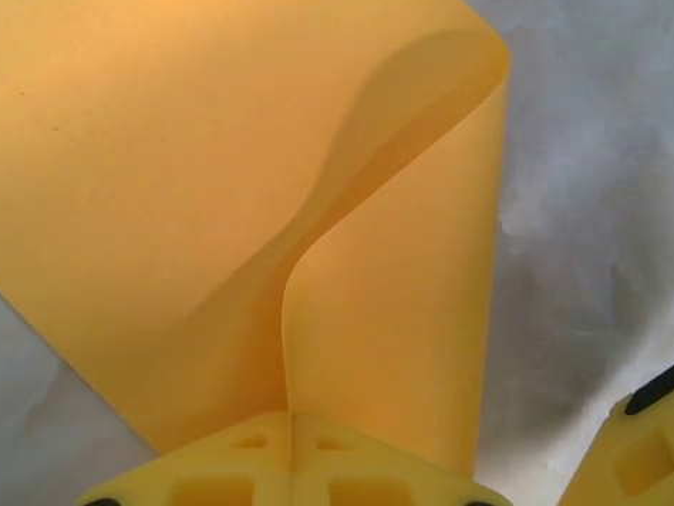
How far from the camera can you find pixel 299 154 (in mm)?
101

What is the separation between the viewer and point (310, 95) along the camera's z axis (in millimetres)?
103

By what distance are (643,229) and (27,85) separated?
14.4cm

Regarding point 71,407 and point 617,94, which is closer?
point 71,407

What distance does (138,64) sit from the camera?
0.088 meters

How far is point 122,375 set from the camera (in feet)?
0.287

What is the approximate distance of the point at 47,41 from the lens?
0.081 meters

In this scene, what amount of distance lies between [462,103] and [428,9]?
0.021 m

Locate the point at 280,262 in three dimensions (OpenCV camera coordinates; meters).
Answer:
(-0.010, 0.002, 0.099)

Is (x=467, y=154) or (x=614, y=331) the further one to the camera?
(x=614, y=331)

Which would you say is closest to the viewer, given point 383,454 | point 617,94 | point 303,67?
point 383,454

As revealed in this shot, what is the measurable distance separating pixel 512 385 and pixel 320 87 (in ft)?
0.252

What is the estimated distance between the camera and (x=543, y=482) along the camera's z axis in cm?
13.2

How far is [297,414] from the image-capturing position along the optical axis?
9.1 centimetres

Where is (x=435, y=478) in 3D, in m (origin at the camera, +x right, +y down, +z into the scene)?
(0.012, 0.028, 0.072)

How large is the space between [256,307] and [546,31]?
94 mm

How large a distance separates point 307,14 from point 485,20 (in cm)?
4.4

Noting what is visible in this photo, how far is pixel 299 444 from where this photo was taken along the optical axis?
0.079 m

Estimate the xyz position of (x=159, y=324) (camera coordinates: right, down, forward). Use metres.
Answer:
(-0.029, 0.012, 0.090)

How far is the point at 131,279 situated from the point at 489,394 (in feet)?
0.262

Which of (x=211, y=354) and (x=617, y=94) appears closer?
(x=211, y=354)

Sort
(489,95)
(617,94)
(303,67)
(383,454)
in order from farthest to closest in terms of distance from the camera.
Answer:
(617,94) → (489,95) → (303,67) → (383,454)

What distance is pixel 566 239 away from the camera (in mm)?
136
